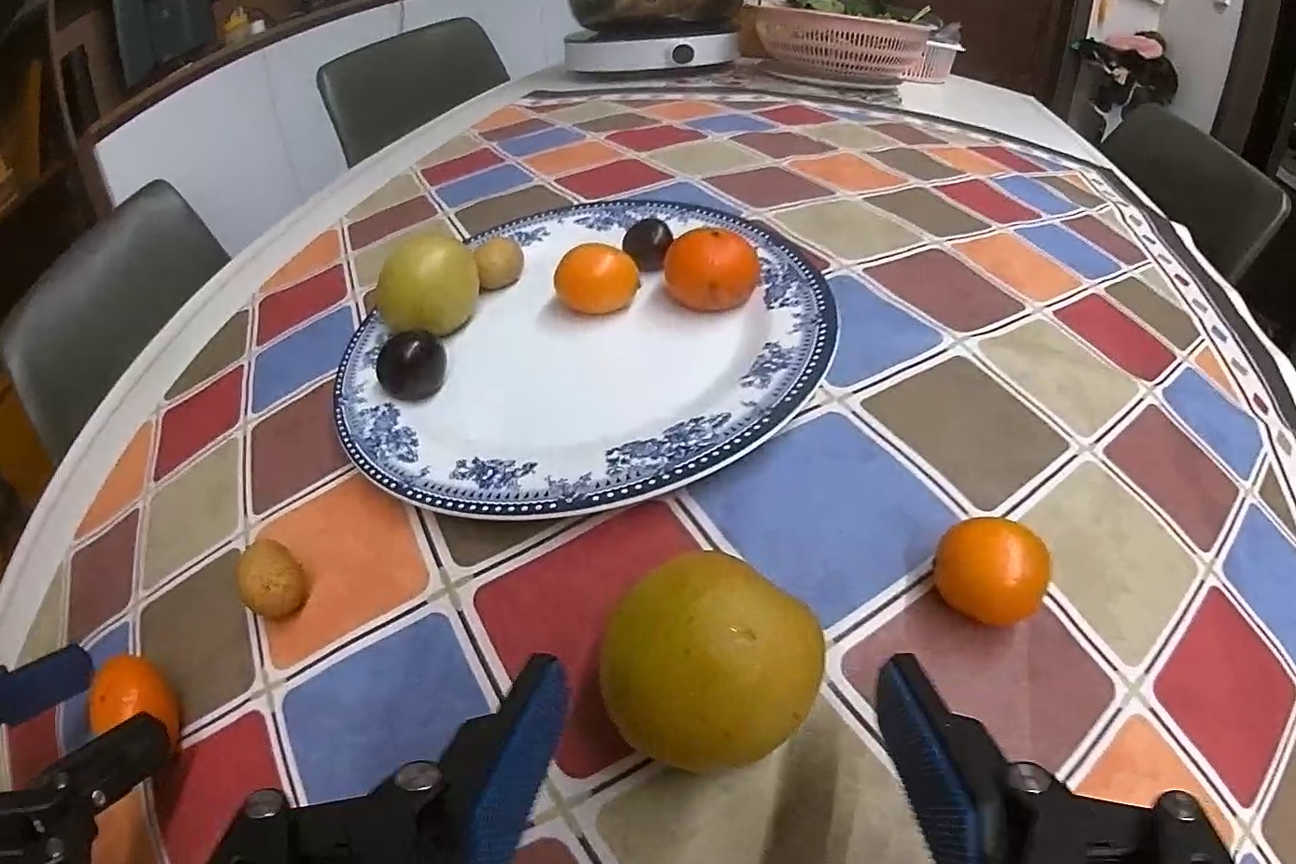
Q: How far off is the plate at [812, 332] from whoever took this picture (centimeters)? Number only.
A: 21.7
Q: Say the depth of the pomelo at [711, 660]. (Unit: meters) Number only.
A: 0.108
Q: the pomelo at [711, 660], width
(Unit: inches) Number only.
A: 1.8
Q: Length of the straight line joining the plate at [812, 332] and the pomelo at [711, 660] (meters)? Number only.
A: 0.151
